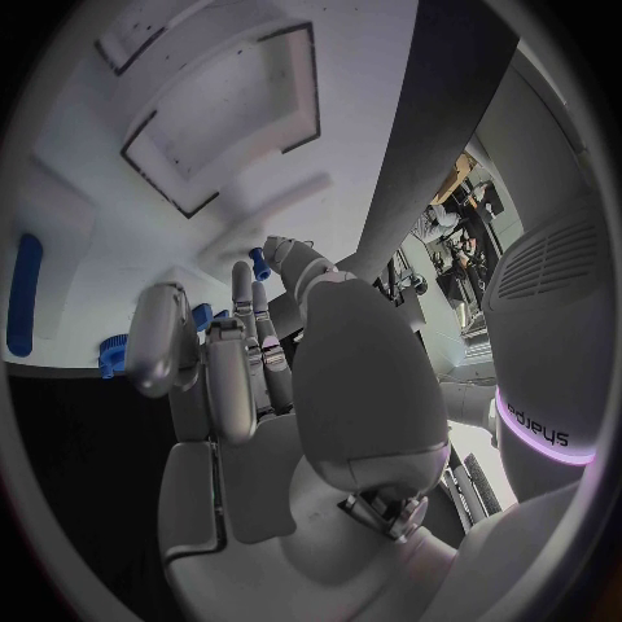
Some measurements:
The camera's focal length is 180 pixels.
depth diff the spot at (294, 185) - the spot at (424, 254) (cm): -273
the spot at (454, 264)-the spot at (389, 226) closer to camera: spot at (389, 226)
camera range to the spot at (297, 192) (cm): 11
